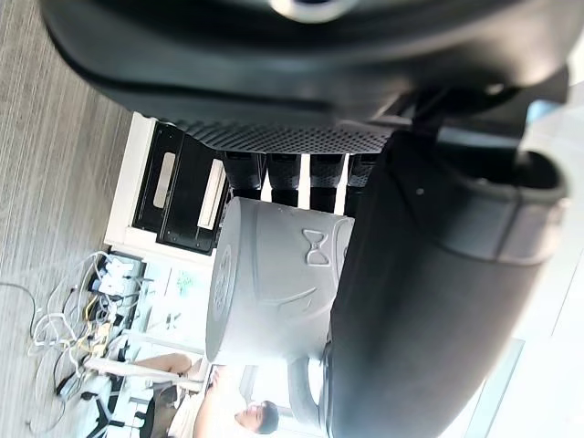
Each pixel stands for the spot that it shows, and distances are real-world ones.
Query: What is the distance between point (519, 26) and point (221, 291), measured point to point? No need to be exact. Spell it out.
Result: twelve centimetres
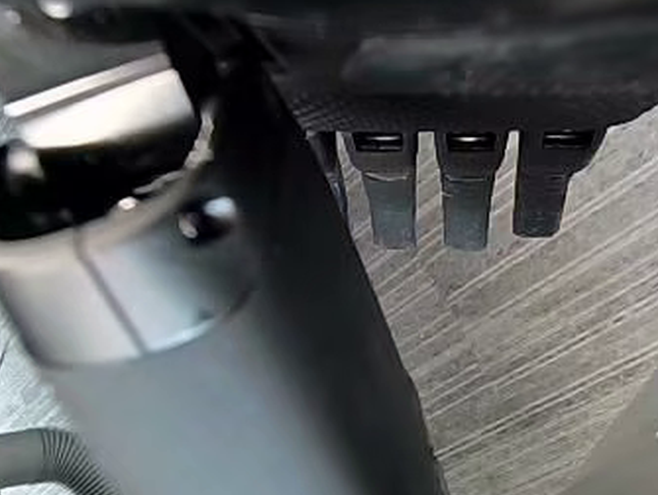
Query: What is the distance between point (529, 256) and point (641, 437), measured point to point? No need to be exact. Spell it out.
Result: fifty-seven centimetres
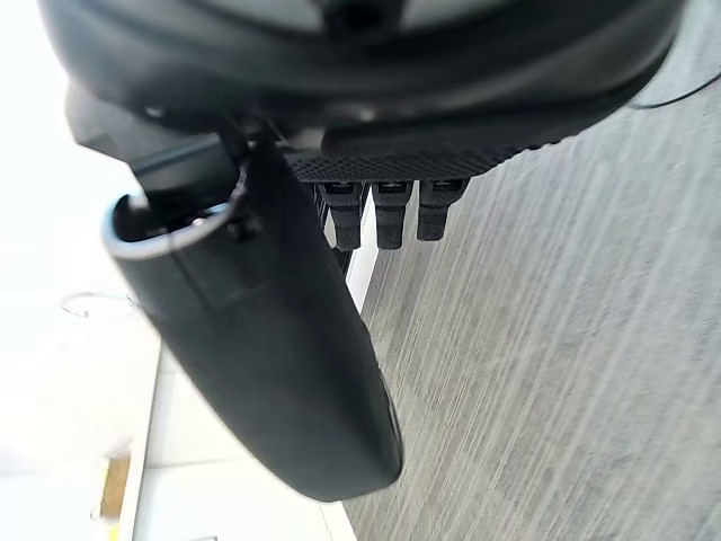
Query: What is the distance between point (340, 301) and point (432, 362), measured point to point? No need to be exact. Spell it out.
Result: one hundred three centimetres
